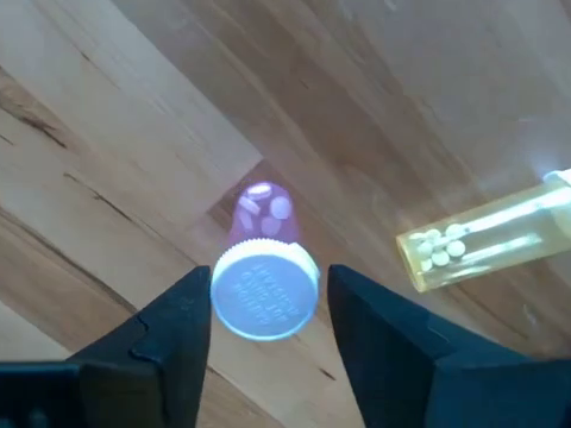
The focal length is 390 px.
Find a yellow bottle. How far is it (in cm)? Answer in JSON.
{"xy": [553, 219], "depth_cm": 12.9}
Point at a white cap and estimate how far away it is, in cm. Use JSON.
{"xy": [264, 281], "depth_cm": 8.7}
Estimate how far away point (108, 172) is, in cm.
14.9
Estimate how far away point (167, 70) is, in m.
0.134
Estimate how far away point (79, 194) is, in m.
0.153
